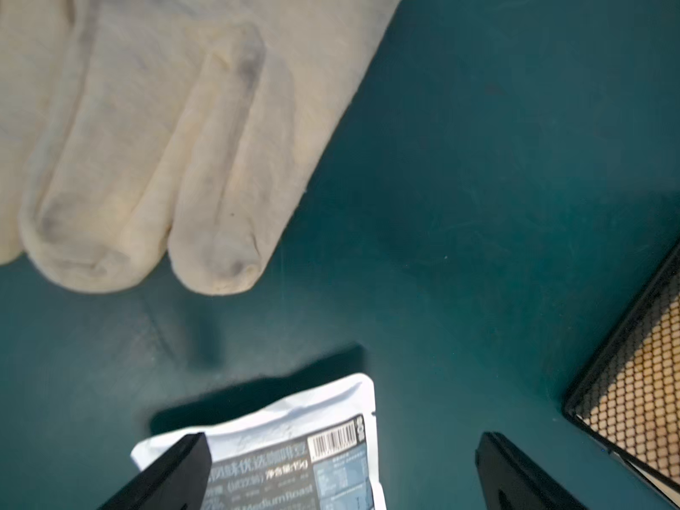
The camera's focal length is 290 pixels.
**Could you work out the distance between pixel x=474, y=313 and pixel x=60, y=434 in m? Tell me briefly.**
Best guess: 0.185 metres.

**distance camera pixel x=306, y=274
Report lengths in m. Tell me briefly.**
About 0.120 metres.

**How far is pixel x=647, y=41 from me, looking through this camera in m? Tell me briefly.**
0.142 metres from the camera.

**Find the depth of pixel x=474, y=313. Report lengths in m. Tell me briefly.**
Approximately 0.145 metres.

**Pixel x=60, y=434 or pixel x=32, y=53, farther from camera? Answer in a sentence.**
I'd go with pixel x=60, y=434.

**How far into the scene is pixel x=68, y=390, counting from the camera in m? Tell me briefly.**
Estimated at 0.106 metres.

